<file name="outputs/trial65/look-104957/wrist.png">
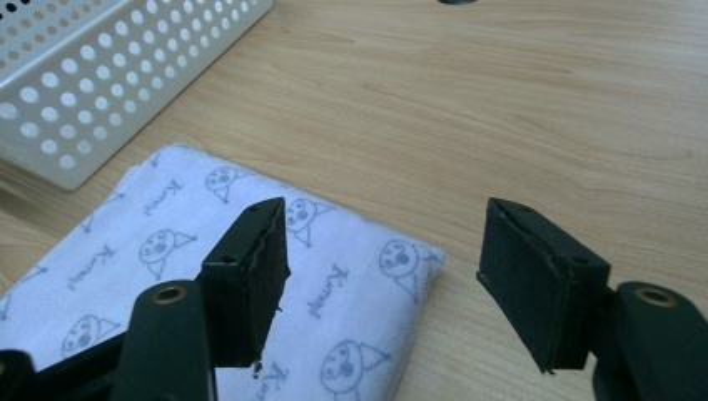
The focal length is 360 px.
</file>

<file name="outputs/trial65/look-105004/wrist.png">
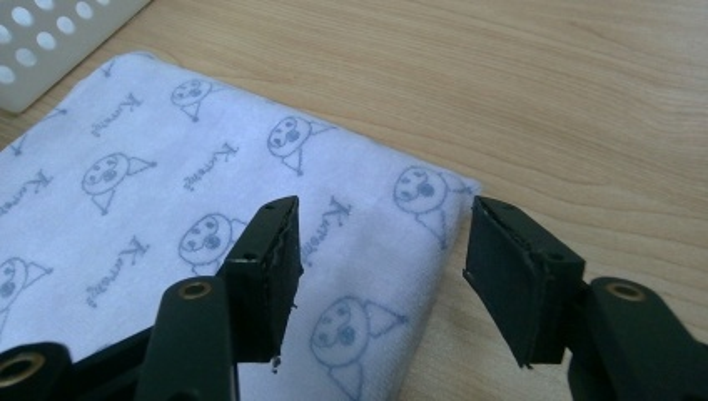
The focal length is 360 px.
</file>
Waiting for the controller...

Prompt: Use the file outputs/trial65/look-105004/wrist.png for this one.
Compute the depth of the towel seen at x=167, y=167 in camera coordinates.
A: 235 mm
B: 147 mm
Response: B: 147 mm

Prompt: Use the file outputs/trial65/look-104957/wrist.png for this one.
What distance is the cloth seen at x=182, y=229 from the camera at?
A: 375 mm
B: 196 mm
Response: B: 196 mm

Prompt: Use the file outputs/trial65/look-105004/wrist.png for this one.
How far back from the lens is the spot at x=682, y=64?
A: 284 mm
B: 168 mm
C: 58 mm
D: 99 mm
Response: B: 168 mm

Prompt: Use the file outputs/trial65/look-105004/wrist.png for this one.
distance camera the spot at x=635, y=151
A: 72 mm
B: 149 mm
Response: B: 149 mm

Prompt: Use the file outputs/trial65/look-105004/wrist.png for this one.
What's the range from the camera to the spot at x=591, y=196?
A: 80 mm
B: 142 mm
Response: B: 142 mm

